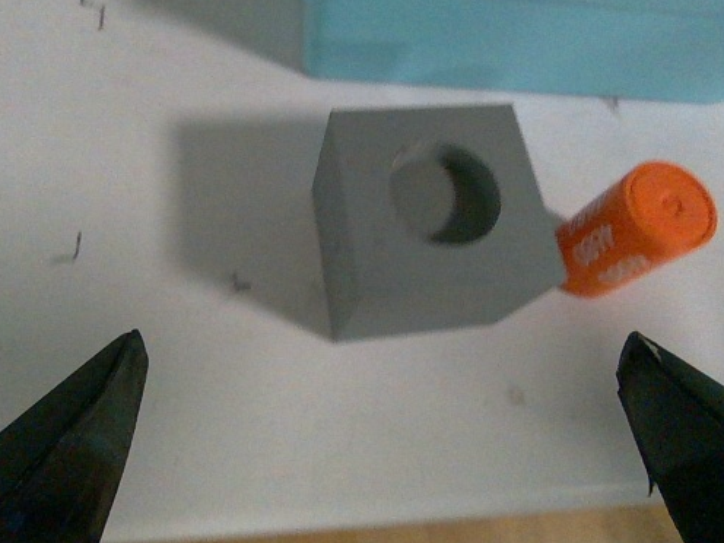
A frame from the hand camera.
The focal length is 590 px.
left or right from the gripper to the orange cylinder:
right
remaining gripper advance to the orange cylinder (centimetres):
14.6
